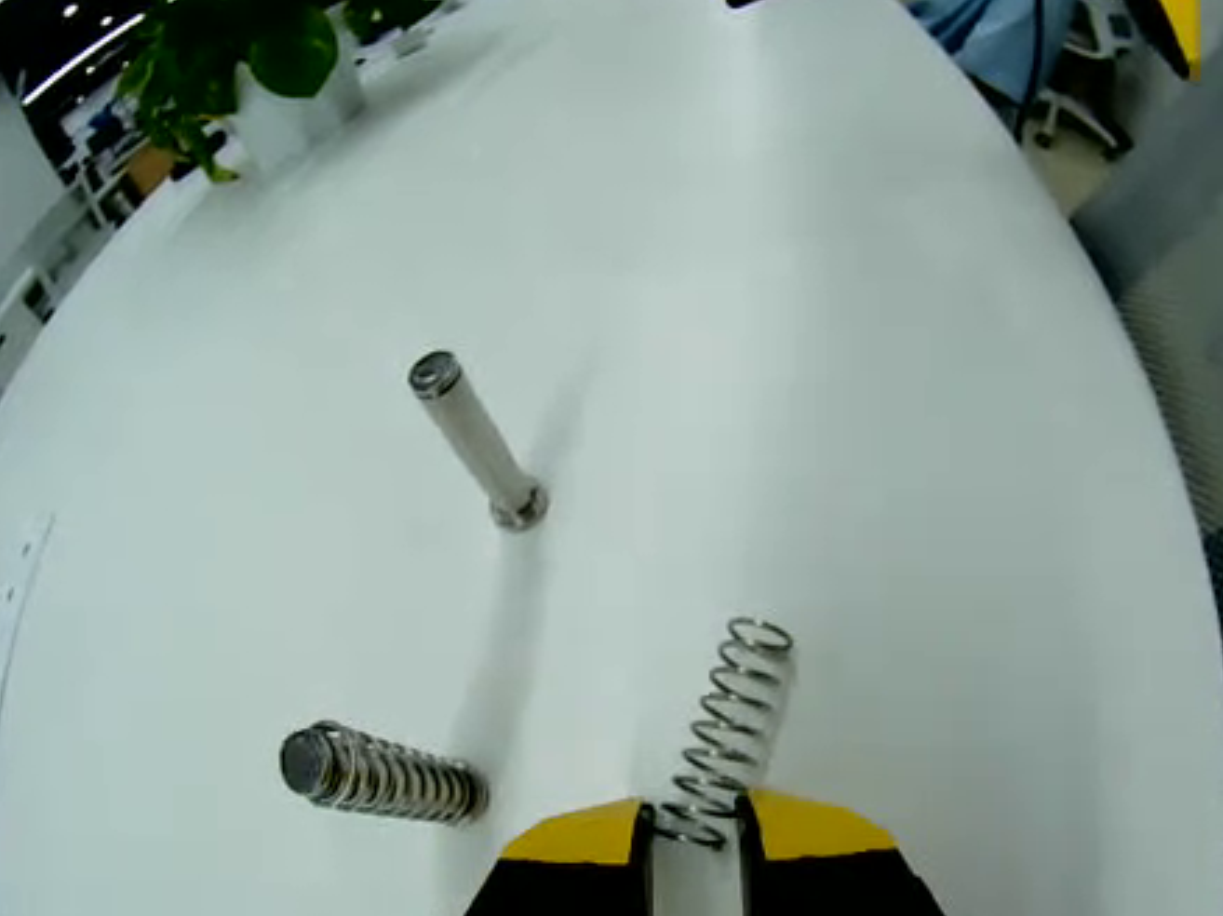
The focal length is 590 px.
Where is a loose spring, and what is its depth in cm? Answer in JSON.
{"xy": [727, 735], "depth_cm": 13.1}
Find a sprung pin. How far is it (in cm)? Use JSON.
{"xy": [381, 772], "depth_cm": 9.4}
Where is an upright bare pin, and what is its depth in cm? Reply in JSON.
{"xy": [478, 437], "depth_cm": 13.3}
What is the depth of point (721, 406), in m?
0.176
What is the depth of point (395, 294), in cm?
23.1
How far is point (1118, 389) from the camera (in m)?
0.164
